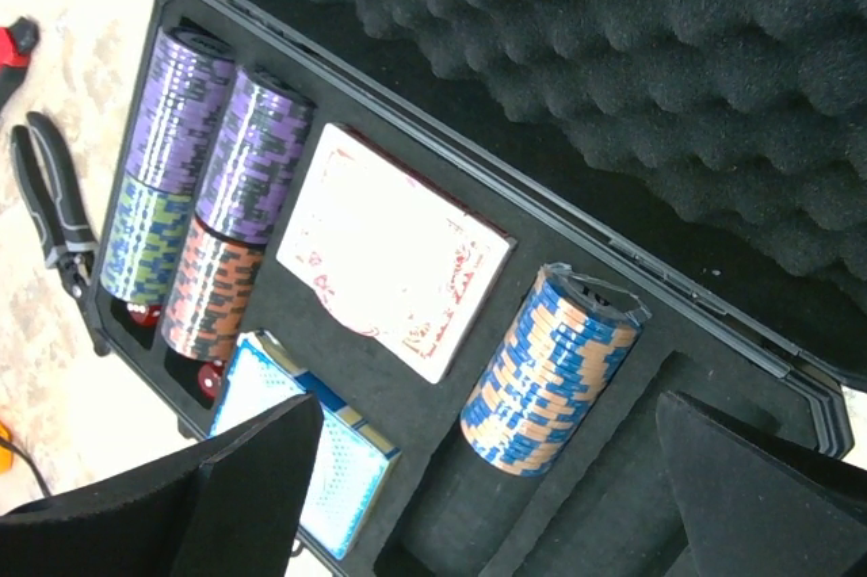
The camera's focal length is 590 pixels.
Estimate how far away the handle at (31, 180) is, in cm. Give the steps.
Physical size ~ 9.9 cm
Edge pixels: (13, 128), (58, 259)
Size in the image = sqrt((58 - 13)**2 + (259 - 128)**2) = 139 px
Distance from the camera = focal length * physical size / size in the image = 590 * 9.9 / 139 = 42.0 cm
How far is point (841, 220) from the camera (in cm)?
14.6
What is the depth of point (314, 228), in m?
0.24
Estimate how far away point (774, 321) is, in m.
0.17
